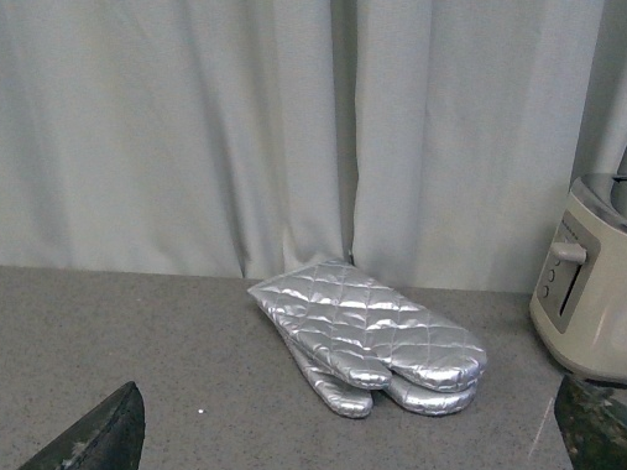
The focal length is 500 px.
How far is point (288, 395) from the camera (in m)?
0.511
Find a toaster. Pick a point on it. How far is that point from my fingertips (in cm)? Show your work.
Where the fingertips would meet: at (347, 392), depth ~ 10.2 cm
Toaster: at (612, 298), depth ~ 47.8 cm
Forward = object depth - fingertip depth = 47.8 - 10.2 = 37.6 cm
Right of the fingertips ~ 29.7 cm
Down from the fingertips ~ -2.3 cm
Distance = sqrt(forward**2 + right**2 + down**2) = sqrt(37.6**2 + 29.7**2 + (-2.3)**2) = 48.0 cm
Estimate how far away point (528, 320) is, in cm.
63.5
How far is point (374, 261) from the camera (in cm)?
66.8
